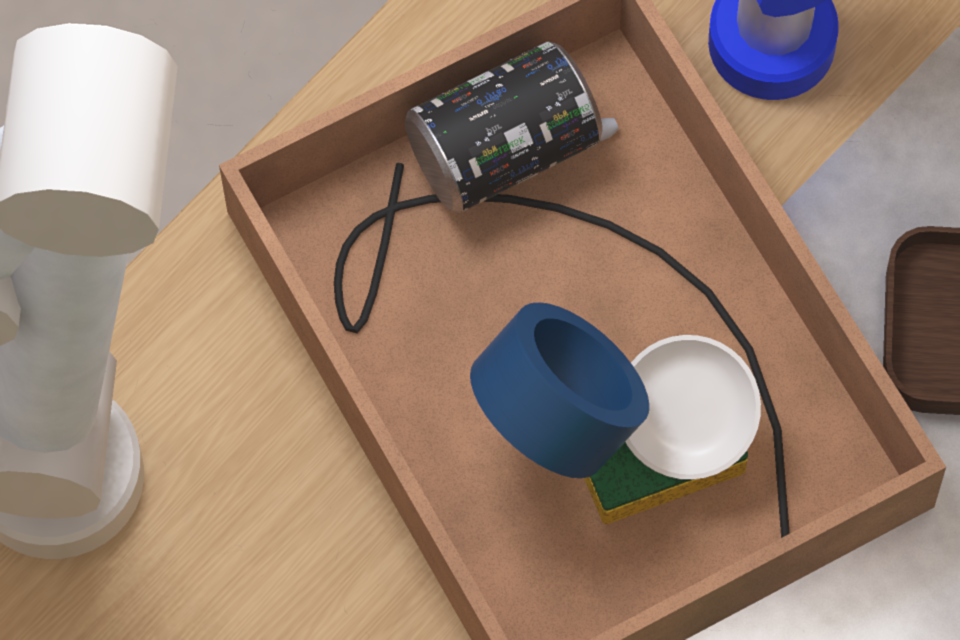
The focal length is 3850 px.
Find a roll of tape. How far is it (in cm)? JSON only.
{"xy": [559, 390], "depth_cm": 232.7}
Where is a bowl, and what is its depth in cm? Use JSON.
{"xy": [695, 407], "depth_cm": 242.4}
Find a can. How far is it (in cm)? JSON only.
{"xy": [504, 126], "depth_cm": 245.9}
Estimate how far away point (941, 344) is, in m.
2.488
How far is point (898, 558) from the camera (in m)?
2.437
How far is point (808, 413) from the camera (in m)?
2.471
